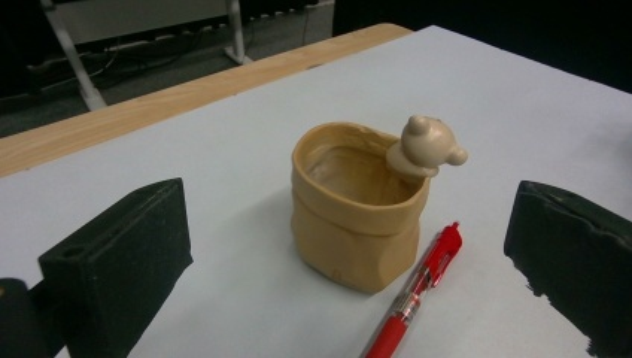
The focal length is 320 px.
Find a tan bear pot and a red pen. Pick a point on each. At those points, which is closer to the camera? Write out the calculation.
Tan bear pot: at (356, 205), depth ≈ 15.5 cm
Red pen: at (413, 297), depth ≈ 19.3 cm
Compare the depths: 15.5 < 19.3
Answer: tan bear pot
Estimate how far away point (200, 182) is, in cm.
26.7
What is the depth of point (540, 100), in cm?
39.7
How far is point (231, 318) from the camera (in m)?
0.189
